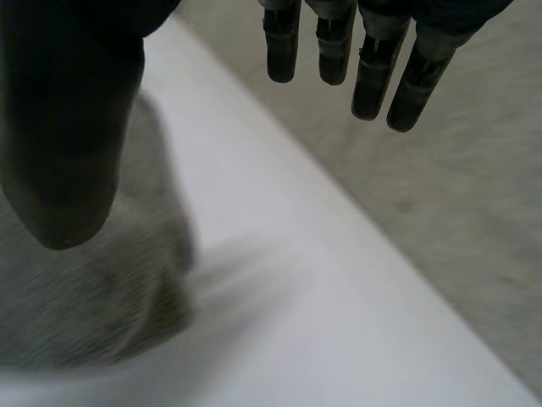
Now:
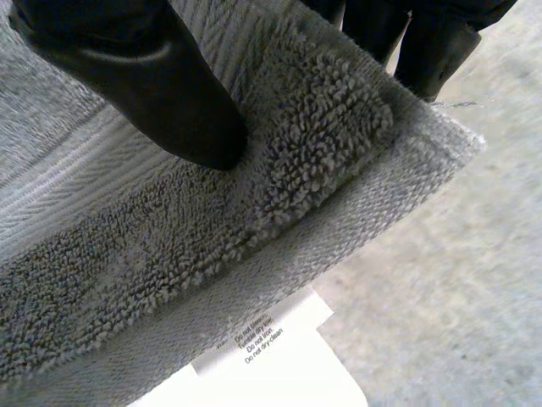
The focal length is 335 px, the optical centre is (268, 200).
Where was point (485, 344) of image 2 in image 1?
out of view
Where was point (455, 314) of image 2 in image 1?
out of view
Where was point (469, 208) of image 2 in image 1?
out of view
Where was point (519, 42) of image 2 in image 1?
out of view
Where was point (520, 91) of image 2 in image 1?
out of view
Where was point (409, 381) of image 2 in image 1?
out of view
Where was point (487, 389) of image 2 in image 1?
out of view
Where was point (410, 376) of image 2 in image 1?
out of view
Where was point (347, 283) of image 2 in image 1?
[521, 281]
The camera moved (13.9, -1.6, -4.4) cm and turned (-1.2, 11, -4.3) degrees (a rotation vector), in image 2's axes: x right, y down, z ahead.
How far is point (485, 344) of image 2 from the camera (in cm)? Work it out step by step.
Match in image 1: out of view, so can't triangulate
Estimated depth ≈ 57.5 cm
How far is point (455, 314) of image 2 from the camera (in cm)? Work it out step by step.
Match in image 1: out of view, so can't triangulate
Estimated depth ≈ 58.9 cm
